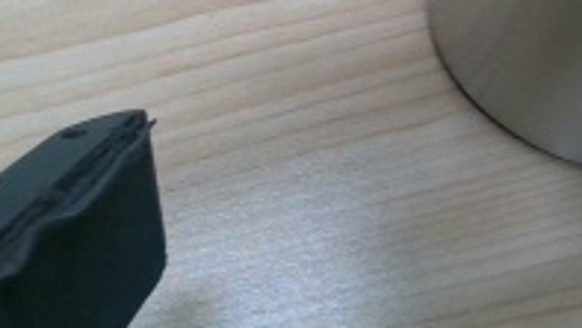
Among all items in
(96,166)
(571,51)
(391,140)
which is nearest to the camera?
(96,166)

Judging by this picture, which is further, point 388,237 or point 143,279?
point 388,237

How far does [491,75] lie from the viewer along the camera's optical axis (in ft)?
0.429

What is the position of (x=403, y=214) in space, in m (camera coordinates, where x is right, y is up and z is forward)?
(0.023, -0.010, 0.128)

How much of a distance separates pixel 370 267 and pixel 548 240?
0.037 meters

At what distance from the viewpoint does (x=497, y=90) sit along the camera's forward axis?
0.131m

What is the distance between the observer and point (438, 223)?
0.127 metres

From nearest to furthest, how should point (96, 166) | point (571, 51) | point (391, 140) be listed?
point (96, 166)
point (571, 51)
point (391, 140)

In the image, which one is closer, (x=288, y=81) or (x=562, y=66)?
(x=562, y=66)

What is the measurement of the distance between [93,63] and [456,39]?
0.080 metres

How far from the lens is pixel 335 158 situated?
0.135m

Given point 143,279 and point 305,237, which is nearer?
point 143,279

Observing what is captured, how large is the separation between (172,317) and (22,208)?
0.053 meters

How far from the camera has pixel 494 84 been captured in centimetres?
13.1

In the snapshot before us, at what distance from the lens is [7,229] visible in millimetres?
69

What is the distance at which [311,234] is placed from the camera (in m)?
0.126

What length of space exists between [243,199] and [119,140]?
0.147 feet

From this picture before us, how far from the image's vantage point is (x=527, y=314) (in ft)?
0.382

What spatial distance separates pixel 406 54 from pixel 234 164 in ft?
0.159

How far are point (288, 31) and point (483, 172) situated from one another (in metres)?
0.057

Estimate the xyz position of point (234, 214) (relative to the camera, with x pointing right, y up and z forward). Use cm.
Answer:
(-1.0, -1.0, 12.9)

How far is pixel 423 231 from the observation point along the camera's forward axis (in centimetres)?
12.6

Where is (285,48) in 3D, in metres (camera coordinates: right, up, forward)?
(-0.001, 0.027, 0.150)
